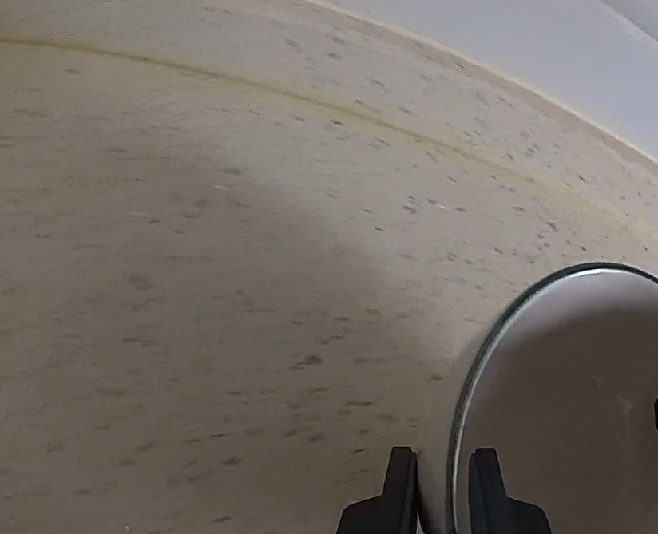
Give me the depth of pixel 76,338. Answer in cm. 16.0
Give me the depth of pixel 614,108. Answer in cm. 23.0
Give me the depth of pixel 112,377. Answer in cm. 15.8
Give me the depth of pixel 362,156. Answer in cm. 23.0
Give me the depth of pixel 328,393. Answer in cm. 17.6
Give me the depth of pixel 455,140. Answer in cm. 24.8
